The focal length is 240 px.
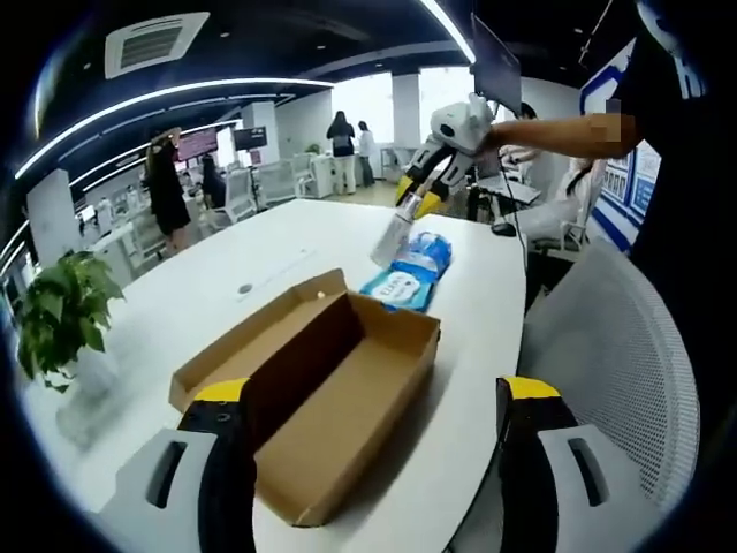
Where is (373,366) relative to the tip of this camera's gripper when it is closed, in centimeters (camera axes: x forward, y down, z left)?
(22.6, 8.9, 0.4)

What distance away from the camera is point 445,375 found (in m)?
0.331

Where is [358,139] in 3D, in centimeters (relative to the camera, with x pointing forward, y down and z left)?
(476.8, -294.5, 42.3)

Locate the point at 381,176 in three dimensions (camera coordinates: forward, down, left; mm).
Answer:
(5058, -2136, -83)

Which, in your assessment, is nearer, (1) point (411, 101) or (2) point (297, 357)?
(2) point (297, 357)

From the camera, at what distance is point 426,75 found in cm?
384.2

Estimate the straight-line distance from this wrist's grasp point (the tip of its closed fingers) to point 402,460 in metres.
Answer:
0.200

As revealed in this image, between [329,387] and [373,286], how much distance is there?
0.216 metres

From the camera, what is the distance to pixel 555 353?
0.911ft

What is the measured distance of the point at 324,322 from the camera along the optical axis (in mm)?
334

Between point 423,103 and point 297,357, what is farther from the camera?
point 423,103

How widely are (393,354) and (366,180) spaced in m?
4.991

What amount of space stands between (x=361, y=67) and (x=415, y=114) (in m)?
1.703

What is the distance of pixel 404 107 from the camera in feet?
14.434

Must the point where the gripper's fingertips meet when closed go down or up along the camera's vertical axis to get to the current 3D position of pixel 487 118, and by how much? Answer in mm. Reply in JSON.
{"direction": "up", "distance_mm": 254}

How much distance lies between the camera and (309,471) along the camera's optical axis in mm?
208

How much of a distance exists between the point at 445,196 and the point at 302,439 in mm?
380

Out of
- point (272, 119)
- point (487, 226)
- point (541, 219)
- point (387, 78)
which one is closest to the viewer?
point (487, 226)

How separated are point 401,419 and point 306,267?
46.2 centimetres

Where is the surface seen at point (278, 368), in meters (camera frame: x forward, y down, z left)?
(0.269, 0.117, 0.124)

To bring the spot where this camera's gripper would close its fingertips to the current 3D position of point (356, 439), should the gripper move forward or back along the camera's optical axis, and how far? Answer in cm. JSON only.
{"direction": "forward", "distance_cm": 12.5}

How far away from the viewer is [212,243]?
0.829m

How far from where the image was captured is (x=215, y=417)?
64mm

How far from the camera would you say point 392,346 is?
0.375m

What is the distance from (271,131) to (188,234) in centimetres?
485.2

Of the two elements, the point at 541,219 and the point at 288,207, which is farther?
the point at 541,219

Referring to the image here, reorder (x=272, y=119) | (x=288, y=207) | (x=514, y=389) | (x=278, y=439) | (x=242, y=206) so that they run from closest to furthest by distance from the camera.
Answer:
1. (x=514, y=389)
2. (x=278, y=439)
3. (x=288, y=207)
4. (x=242, y=206)
5. (x=272, y=119)
